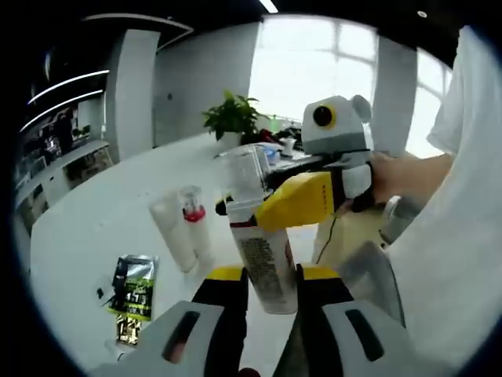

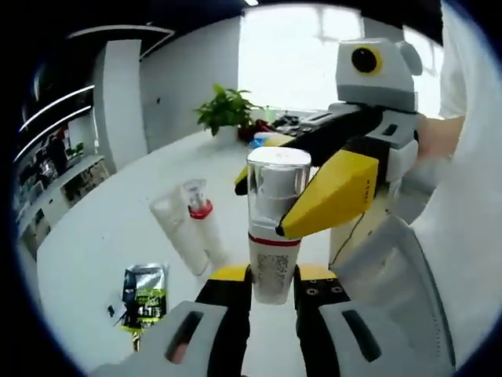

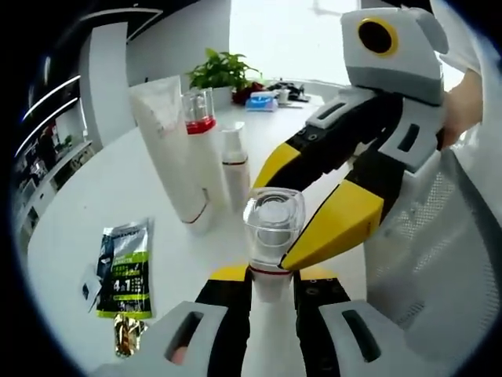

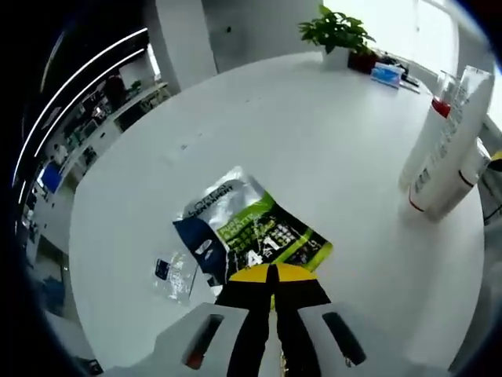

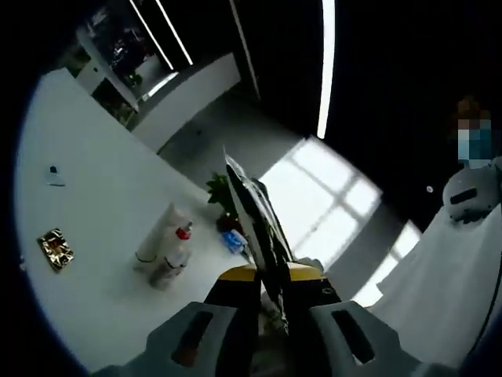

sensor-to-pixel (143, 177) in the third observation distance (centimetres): 31
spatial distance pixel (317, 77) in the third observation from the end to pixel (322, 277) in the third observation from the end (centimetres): 228
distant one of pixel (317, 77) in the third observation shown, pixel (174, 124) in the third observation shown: pixel (317, 77) in the third observation shown
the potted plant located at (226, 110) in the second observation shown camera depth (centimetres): 82
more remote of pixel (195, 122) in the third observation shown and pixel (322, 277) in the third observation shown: pixel (195, 122) in the third observation shown
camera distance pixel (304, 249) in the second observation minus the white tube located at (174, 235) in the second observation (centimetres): 14
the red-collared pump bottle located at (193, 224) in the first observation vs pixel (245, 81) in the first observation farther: pixel (245, 81) in the first observation
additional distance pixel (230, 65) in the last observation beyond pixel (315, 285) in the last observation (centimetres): 212
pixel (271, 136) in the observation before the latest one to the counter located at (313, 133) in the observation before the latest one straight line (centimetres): 7
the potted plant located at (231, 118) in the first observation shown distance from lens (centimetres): 82
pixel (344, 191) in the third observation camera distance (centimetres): 6
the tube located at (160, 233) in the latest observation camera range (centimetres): 24
